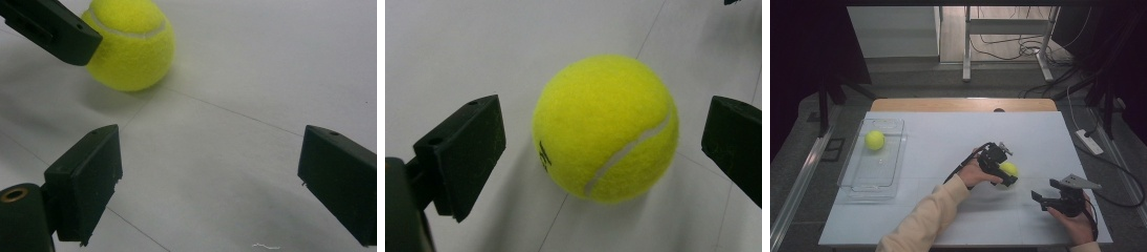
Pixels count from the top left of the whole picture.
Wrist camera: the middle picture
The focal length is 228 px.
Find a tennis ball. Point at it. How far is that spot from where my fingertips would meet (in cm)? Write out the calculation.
Where the fingertips would meet: pixel (599, 116), depth ≈ 10.8 cm
Tennis ball: pixel (605, 128), depth ≈ 7.7 cm
Forward = object depth - fingertip depth = 7.7 - 10.8 = -3.1 cm
Right of the fingertips ≈ 0.1 cm
Down from the fingertips ≈ 0.5 cm
Distance = sqrt(forward^2 + right^2 + down^2) = sqrt((-3.1)^2 + 0.1^2 + 0.5^2) = 3.1 cm
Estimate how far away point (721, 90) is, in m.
0.170
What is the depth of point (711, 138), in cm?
8.8
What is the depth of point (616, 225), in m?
0.127
